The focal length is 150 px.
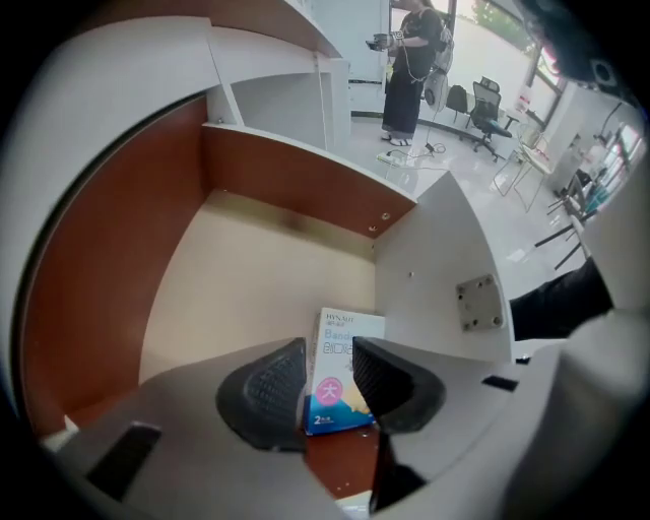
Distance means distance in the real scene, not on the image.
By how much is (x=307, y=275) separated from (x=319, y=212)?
0.292 ft

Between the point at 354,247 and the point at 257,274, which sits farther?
the point at 354,247

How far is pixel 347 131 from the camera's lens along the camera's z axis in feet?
3.711

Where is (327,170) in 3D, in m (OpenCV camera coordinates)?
(0.001, -0.096, 0.150)

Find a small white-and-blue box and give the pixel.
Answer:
[341, 354]

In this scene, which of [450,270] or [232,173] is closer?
[450,270]

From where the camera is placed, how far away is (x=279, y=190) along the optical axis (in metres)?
0.178

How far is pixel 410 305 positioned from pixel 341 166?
0.551ft

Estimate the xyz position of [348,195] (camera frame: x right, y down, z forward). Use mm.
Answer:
(27, -79, 177)

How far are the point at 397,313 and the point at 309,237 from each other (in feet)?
0.491

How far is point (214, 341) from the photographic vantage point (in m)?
0.125

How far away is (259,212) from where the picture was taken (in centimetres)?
18.9

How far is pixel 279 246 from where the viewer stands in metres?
0.186

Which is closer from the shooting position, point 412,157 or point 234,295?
point 234,295

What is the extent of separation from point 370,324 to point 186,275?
0.220 meters

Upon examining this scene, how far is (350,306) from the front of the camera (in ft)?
0.650

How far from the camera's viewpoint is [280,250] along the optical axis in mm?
185

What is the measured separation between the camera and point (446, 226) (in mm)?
130
